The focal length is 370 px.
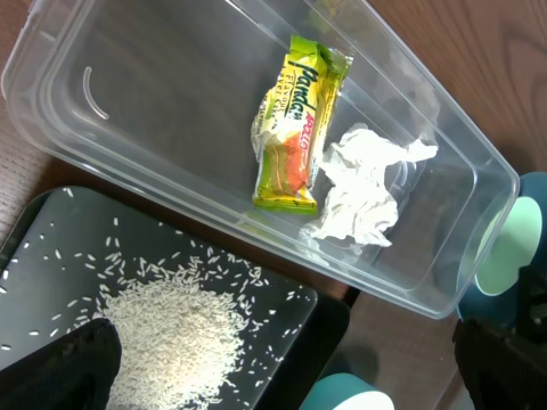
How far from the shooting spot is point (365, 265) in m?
0.367

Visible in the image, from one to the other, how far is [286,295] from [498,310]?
0.314 metres

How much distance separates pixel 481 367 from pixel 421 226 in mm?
271

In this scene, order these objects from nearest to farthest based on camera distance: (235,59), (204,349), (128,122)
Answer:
(128,122)
(235,59)
(204,349)

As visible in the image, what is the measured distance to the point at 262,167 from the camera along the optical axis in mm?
264

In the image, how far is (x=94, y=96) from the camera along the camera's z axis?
23.0cm

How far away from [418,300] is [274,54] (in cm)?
21.9

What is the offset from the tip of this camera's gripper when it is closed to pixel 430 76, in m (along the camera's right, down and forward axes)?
(0.093, -0.112, 0.126)

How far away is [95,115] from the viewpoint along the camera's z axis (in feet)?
0.764

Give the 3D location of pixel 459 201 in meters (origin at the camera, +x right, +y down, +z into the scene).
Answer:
(0.161, -0.003, 0.315)

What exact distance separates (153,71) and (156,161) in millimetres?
59

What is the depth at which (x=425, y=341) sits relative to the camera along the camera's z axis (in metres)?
0.474

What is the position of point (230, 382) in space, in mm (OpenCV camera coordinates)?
(-40, 165, 343)

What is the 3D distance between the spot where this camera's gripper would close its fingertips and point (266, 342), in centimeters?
27.1

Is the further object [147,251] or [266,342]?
[266,342]

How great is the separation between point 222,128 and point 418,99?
0.466ft

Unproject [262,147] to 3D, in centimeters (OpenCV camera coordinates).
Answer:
(-0.8, -4.1, 26.6)

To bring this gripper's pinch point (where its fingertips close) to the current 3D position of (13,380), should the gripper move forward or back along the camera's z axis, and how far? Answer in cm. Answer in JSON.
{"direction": "back", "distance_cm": 3.2}

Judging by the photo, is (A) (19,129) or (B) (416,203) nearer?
(A) (19,129)

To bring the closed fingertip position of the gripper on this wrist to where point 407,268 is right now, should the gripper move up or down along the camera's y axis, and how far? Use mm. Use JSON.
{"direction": "down", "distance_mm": 23}

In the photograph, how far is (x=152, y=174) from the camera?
25.6 centimetres

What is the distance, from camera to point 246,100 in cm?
27.7

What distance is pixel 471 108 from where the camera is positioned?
0.396m

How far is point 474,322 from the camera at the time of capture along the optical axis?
0.286 feet

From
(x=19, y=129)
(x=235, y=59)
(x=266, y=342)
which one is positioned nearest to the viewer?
(x=19, y=129)

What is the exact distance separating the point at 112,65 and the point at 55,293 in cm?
15.3
